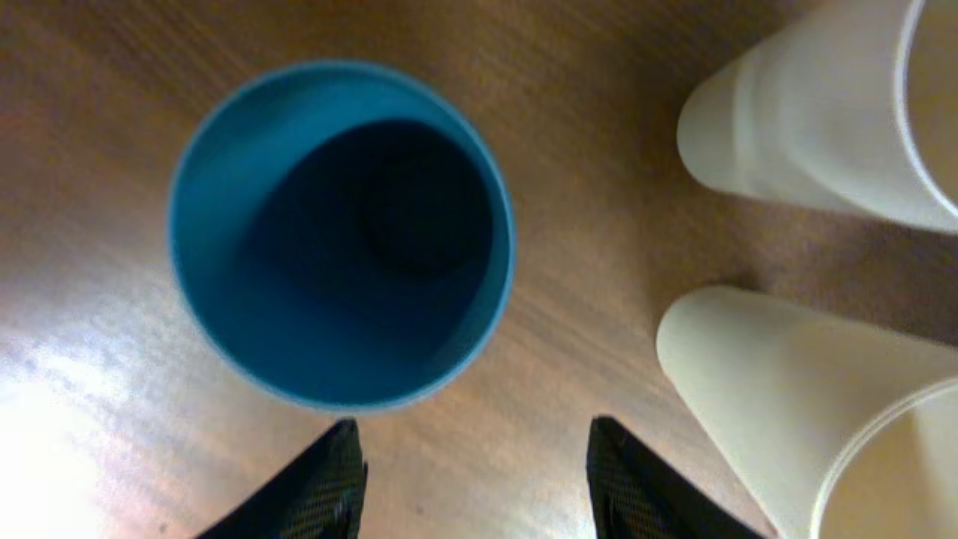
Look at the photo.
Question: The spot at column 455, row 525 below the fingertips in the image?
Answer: Yes.

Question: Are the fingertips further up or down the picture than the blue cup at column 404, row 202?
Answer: The fingertips are further down in the picture.

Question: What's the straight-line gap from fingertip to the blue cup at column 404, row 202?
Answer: Estimated at 8.3 inches.

